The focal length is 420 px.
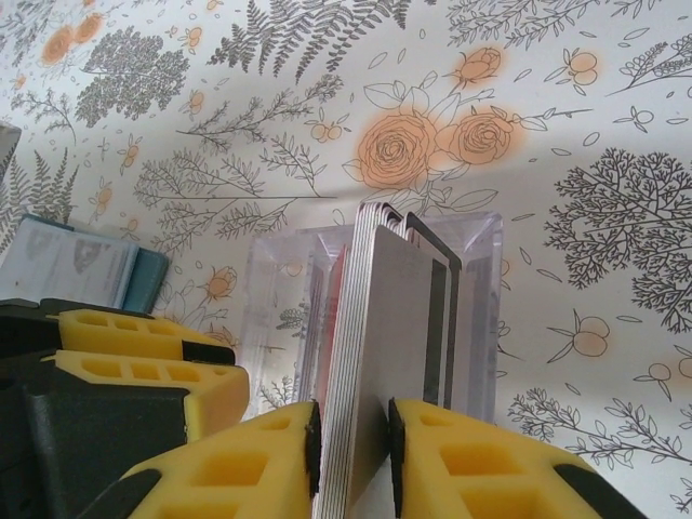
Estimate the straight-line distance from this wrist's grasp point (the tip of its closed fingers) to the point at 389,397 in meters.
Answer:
0.01

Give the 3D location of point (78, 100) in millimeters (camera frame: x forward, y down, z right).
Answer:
(345, -131, -224)

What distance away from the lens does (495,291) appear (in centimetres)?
17.4

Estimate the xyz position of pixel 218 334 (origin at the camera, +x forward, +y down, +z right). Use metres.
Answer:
(0.226, 0.040, -0.070)

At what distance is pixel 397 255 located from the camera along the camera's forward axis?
4.37 inches

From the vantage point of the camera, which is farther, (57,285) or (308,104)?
(57,285)

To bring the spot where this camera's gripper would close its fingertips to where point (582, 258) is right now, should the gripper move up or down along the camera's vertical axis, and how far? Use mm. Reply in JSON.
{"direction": "up", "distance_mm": 36}

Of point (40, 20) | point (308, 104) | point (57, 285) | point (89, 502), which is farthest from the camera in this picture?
point (40, 20)

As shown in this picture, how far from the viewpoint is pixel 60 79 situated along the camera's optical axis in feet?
1.20

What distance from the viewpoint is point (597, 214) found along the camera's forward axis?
166 millimetres

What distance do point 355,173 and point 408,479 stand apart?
6.59 inches

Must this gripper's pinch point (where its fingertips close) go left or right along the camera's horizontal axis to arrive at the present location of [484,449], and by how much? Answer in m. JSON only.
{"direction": "right", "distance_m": 0.021}

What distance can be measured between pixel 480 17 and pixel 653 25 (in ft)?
0.24

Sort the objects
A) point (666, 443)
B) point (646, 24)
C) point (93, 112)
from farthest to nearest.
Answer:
point (93, 112) → point (646, 24) → point (666, 443)

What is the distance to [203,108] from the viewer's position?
0.909 ft

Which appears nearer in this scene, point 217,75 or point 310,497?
point 310,497

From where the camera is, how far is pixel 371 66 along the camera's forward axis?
23.0 cm

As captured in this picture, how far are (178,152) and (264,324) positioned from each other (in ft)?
0.45

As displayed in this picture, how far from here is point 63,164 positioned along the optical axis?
12.96 inches

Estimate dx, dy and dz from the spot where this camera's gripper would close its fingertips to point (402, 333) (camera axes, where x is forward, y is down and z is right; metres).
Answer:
(0.019, -0.016, 0.013)

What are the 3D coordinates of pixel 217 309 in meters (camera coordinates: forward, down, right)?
(0.230, 0.028, -0.072)

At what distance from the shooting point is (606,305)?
0.16m

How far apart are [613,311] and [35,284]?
0.33 metres

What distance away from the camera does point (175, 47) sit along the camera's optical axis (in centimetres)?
30.8

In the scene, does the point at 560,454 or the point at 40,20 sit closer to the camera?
the point at 560,454

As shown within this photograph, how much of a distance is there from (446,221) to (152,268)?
0.569 feet

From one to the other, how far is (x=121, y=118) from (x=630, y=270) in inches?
13.21
